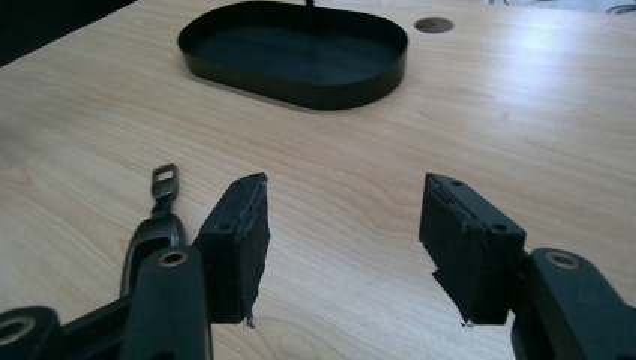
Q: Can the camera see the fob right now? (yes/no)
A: yes
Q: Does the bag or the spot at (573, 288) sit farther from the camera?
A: I'd need a view that shows the bag, and this one doesn't.
